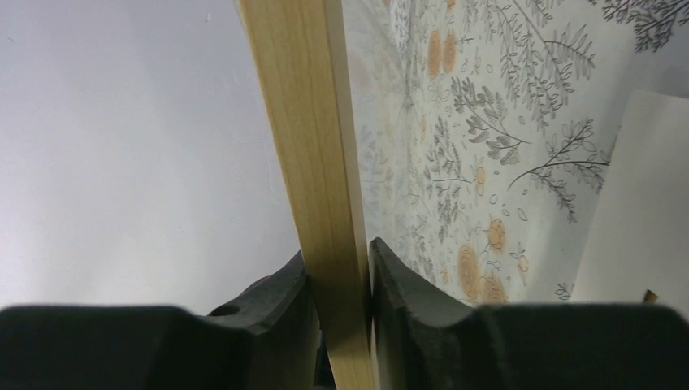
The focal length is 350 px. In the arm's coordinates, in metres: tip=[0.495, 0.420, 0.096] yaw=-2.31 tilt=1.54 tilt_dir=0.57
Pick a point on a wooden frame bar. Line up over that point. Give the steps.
Wooden frame bar: pixel (295, 28)
Going straight down, the gripper lands at: (542, 236)
Offset right in the image ≈ 0.037 m (measured in the arm's xy plane; from this camera angle, the point appears left of the landing spot)
Offset up in the image ≈ 0.089 m
Image right, in the arm's axes = (cos(yaw), sin(yaw)) = (cos(-2.31), sin(-2.31)) = (-0.674, -0.739)
Image up, in the arm's axes = (-sin(yaw), cos(yaw)) = (0.739, -0.674)
Move = offset right × image right + offset up × image up = 0.037 × (-0.674, -0.739) + 0.089 × (0.739, -0.674) = (0.041, -0.087) m
Goal = tip + move = (0.495, 0.420) + (0.041, -0.087) = (0.536, 0.333) m
Length of the move = √(0.041² + (-0.087)²) = 0.096 m
Lined up before the move (within 0.02 m)? 0.096 ≥ 0.02, so no
